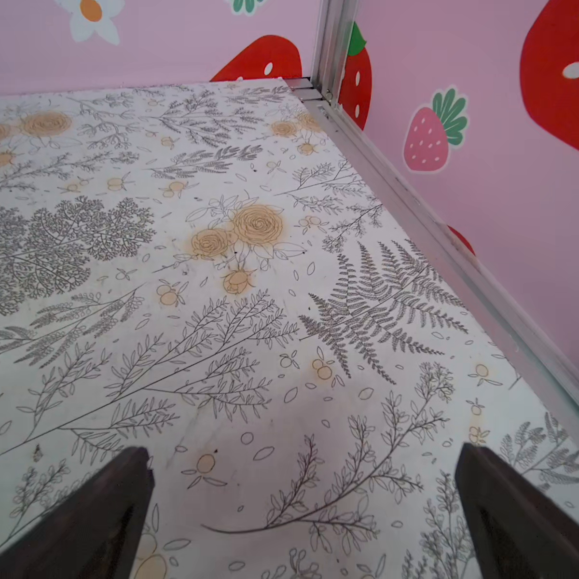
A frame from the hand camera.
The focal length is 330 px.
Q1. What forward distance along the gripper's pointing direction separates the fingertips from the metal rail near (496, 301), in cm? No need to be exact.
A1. About 18 cm, forward only.

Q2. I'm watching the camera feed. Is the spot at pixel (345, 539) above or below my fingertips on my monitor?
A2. The spot at pixel (345, 539) appears below the fingertips in the image.

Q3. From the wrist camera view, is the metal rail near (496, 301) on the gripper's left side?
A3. no

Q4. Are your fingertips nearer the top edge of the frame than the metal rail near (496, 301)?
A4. No.

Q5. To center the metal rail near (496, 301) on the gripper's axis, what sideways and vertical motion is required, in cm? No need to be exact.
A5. You'd move 16 cm right and 4 cm down.

